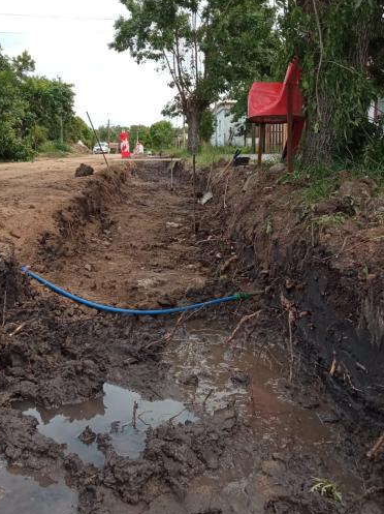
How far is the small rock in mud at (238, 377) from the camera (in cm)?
398.6
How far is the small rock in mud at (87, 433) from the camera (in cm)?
323.4
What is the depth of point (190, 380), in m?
3.971
